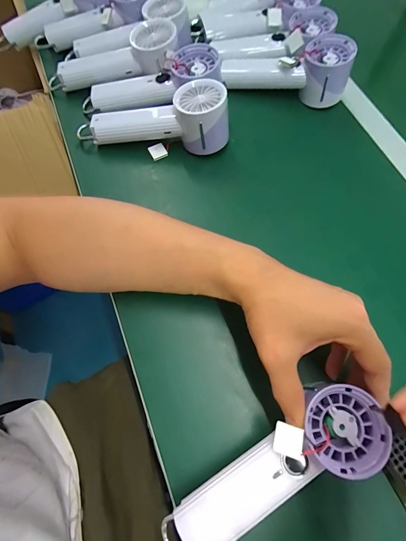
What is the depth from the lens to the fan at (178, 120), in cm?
37.1
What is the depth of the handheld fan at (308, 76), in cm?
40.3
